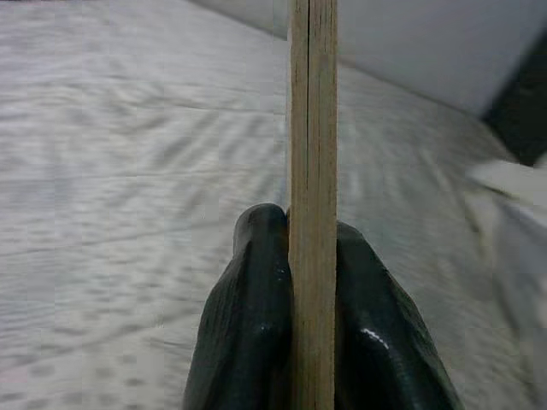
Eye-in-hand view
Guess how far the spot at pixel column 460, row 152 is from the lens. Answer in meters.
0.937 m
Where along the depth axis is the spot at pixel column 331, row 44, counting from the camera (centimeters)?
6.9 cm
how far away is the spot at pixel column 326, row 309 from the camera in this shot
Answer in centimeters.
6.3 cm
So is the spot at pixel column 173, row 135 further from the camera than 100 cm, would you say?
no
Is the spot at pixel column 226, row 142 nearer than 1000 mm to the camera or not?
yes
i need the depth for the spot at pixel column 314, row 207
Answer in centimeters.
6.4 cm
